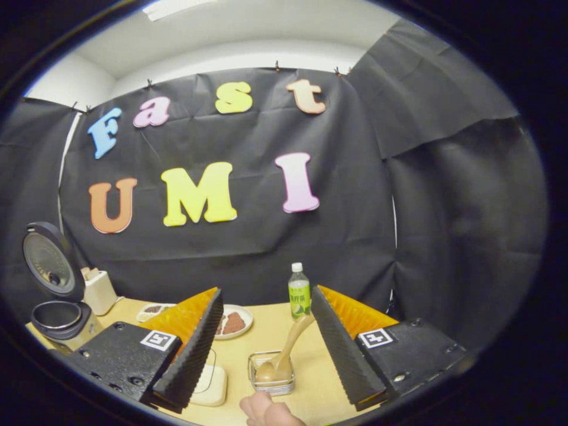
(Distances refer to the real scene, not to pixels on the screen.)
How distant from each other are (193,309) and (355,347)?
0.332 feet

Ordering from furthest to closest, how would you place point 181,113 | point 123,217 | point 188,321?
point 181,113 → point 123,217 → point 188,321

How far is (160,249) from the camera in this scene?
2.334 ft

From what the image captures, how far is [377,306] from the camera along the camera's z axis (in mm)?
834

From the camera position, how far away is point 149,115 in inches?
27.68

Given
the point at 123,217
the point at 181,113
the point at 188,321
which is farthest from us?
the point at 181,113

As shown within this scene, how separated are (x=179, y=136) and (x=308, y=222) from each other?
782mm

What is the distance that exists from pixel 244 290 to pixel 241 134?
2.724 feet

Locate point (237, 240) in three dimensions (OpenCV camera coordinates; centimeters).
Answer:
(-20.1, 13.6, 80.0)

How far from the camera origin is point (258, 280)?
802 mm

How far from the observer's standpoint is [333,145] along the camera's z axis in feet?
2.804

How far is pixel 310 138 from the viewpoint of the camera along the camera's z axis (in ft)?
2.792

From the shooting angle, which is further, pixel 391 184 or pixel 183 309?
pixel 391 184

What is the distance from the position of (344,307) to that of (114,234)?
39.50 inches

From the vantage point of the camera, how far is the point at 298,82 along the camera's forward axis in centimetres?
85.9

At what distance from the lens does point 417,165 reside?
64.8 centimetres

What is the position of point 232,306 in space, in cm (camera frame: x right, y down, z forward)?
(-17.4, 37.3, 57.6)

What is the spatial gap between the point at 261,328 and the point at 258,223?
1.620 feet

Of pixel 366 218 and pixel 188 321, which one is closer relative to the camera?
pixel 188 321

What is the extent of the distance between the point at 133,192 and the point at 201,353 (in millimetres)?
948

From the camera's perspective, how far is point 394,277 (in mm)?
825

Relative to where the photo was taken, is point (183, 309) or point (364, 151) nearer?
point (183, 309)

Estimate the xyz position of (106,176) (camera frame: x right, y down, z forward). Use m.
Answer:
(-0.915, -0.235, 0.646)
